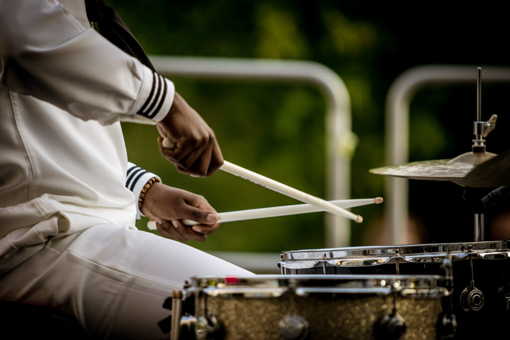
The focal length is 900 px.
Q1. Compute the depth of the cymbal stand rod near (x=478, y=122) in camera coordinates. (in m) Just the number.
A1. 1.61

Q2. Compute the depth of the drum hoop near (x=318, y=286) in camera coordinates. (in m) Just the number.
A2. 1.14

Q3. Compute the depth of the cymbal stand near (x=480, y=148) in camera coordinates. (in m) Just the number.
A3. 1.62

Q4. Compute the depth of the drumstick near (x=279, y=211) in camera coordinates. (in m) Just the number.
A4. 1.50

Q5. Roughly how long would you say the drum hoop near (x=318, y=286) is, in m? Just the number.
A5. 0.33

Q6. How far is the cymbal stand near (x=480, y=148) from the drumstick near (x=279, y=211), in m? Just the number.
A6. 0.40

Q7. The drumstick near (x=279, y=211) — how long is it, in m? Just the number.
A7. 0.39

